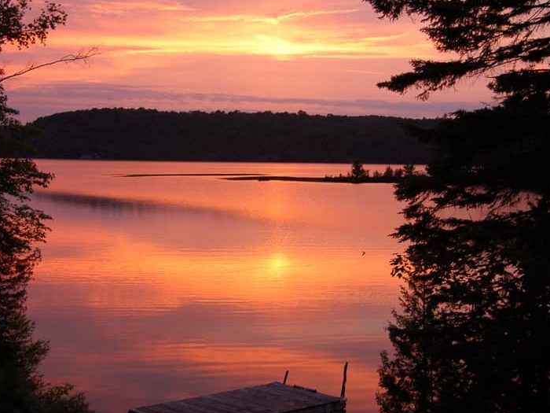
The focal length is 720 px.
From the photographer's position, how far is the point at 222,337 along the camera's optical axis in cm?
3138

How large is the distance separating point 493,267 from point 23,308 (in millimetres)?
15271

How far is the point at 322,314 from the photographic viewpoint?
3597cm

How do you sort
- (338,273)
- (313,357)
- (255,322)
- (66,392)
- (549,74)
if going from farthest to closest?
(338,273), (255,322), (313,357), (66,392), (549,74)

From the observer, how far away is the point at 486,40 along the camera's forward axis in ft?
47.1

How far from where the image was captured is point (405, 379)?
64.6 ft

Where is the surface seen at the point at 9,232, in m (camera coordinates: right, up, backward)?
(-7.67, -0.75, -20.50)

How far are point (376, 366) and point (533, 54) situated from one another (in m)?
16.2

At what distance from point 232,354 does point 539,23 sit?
1902 cm

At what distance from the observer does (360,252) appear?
2213 inches

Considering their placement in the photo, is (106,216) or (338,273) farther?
(106,216)

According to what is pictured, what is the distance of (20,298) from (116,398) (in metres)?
4.69

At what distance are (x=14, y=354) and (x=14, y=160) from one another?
5.45 meters

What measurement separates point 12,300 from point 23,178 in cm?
353

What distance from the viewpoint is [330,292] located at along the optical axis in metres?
41.1

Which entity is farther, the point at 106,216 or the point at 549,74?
the point at 106,216

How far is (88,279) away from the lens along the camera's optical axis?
42139 millimetres

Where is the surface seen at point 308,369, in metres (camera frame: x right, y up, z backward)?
(1.23, -6.05, -27.27)

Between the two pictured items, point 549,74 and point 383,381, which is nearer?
point 549,74

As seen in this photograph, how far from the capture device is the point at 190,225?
2836 inches

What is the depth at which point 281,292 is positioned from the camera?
40.9 metres

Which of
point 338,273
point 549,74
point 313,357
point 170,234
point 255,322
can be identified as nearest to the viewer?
point 549,74

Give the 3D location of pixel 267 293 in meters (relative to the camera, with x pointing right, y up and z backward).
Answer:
(-0.43, -4.86, -40.63)
